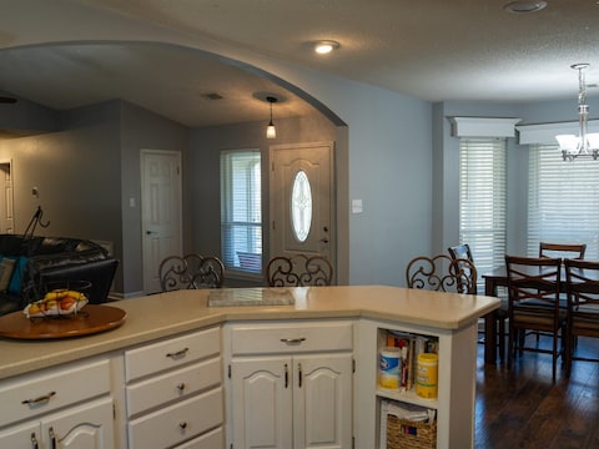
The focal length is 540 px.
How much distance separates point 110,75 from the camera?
20.2 feet

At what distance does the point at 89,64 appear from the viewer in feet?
19.2

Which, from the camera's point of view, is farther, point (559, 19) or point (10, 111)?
point (10, 111)

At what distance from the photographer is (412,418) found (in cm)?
239

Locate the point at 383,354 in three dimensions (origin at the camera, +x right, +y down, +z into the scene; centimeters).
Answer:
(38, 59, 245)

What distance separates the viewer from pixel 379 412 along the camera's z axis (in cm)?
249

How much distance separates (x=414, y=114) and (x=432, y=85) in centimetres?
70

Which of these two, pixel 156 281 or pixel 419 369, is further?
pixel 156 281

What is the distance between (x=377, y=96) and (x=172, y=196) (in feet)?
12.3

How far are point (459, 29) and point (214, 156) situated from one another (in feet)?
16.1

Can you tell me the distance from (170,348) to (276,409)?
598mm

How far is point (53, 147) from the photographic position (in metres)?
8.10

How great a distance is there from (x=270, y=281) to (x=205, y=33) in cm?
183

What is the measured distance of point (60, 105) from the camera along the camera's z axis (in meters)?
7.72

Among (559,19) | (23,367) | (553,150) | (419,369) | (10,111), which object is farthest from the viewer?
(10,111)

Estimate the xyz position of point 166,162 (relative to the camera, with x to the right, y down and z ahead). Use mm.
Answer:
(-1890, -879, 7738)

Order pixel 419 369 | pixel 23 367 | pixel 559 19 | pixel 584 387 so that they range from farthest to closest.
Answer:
pixel 584 387 → pixel 559 19 → pixel 419 369 → pixel 23 367

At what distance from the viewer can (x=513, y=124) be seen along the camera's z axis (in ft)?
19.7

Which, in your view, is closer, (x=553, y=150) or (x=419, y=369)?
(x=419, y=369)

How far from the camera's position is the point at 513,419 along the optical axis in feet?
11.2

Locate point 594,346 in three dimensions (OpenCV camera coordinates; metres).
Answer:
(2.68, 1.10, 4.94)

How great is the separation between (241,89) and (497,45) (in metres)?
3.12

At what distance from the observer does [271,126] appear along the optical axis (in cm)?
607
